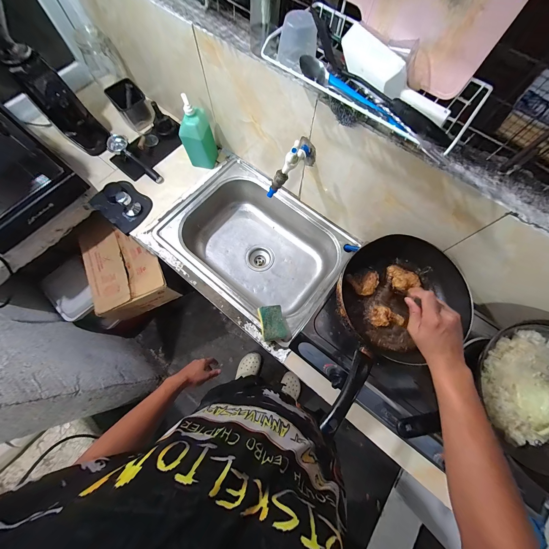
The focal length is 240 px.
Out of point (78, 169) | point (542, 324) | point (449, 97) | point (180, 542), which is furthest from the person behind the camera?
point (78, 169)

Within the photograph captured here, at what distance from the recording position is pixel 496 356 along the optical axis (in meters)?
0.532

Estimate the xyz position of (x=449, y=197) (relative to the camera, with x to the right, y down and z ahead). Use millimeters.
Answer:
(360, -159, 489)

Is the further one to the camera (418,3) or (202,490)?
(418,3)

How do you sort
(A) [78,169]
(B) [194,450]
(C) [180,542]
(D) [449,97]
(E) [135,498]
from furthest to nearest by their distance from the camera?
(A) [78,169]
(D) [449,97]
(B) [194,450]
(E) [135,498]
(C) [180,542]

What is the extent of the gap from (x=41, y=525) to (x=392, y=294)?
635mm

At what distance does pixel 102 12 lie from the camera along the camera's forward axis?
0.809 meters

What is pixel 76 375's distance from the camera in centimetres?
81.4

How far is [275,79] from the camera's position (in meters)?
0.546

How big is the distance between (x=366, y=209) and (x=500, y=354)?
46.7 centimetres

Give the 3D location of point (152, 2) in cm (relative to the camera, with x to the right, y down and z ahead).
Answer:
(-31.8, -71.0, 61.9)

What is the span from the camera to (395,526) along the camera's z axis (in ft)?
3.813

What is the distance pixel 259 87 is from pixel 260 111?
66mm

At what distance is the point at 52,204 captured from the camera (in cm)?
79.8

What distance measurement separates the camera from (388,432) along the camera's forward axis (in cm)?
63.3

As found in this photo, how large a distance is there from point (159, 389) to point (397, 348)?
558mm

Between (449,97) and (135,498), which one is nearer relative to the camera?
(135,498)

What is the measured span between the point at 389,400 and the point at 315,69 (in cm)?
71.0

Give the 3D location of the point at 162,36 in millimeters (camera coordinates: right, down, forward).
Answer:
(-333, -709, 707)

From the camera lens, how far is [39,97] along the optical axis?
83.8cm

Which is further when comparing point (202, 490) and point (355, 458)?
point (355, 458)

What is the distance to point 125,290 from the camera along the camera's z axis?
3.086ft

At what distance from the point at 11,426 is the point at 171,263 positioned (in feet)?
1.861
